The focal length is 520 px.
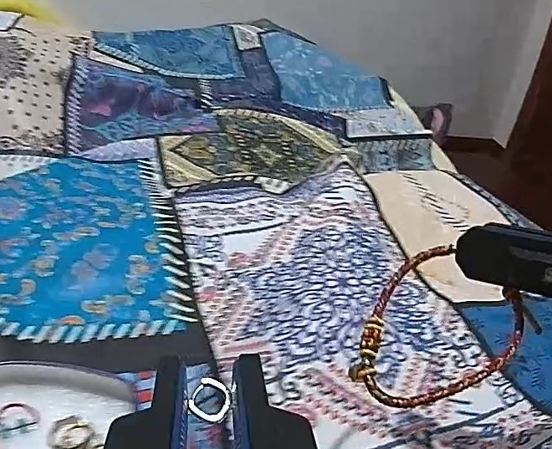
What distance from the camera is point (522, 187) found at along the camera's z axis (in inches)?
85.07

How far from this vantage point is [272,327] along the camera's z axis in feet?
0.945

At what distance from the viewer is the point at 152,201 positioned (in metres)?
0.417

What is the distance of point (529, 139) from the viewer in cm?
211.3

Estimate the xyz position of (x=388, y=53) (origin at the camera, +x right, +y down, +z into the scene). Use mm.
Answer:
(437, -644, 1851)

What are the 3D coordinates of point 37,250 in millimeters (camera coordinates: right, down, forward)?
(-168, 18, 336)

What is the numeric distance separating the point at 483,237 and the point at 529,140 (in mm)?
2264

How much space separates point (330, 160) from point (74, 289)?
36.9 cm

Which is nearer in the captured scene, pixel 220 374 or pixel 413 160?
pixel 220 374

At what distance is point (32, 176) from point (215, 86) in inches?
16.60

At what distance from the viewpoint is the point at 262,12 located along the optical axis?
61.97 inches

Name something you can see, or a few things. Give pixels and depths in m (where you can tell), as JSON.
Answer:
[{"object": "small silver ring", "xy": [210, 400]}, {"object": "purple-walled jewelry tray", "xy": [36, 374], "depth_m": 0.230}, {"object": "patchwork bedspread", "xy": [61, 257], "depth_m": 0.336}]

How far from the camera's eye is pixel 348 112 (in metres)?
0.817

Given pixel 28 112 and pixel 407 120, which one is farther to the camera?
pixel 407 120

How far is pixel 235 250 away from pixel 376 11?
5.246 feet

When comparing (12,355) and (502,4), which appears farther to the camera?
(502,4)

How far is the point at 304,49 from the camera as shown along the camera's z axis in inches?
34.71

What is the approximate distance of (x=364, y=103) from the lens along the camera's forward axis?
0.845 meters
